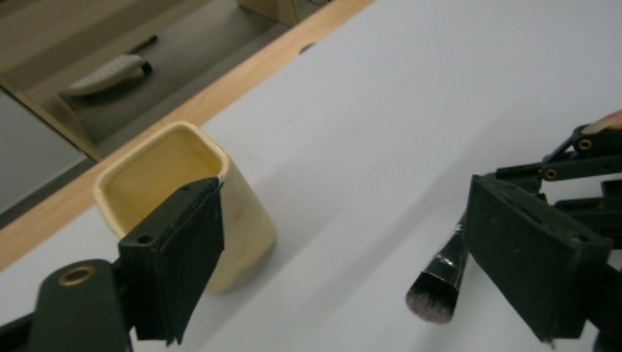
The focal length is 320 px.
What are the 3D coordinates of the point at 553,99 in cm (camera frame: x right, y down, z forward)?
(23.8, -7.6, 31.1)

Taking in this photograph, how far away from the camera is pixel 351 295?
9.62 inches

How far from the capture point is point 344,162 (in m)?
0.32

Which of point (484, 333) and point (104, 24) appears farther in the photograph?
point (104, 24)

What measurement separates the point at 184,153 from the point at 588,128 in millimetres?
262

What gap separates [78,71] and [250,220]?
130.9 cm

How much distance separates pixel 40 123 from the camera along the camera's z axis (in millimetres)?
1127

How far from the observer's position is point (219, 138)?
37.9 centimetres

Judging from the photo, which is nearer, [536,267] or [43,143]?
[536,267]

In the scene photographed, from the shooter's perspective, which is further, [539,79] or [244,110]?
[244,110]

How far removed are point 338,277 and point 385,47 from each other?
0.31 m

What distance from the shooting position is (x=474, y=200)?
3.63 inches

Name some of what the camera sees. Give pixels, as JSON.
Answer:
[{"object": "makeup brush", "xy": [439, 277]}]

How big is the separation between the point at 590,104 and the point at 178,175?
15.01 inches

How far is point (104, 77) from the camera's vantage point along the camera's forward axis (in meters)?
1.55

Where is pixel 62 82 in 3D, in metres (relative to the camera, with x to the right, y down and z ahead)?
(-0.907, -0.339, 1.148)

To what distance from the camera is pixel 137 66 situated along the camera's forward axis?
162.5cm

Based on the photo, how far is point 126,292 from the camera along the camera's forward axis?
64mm
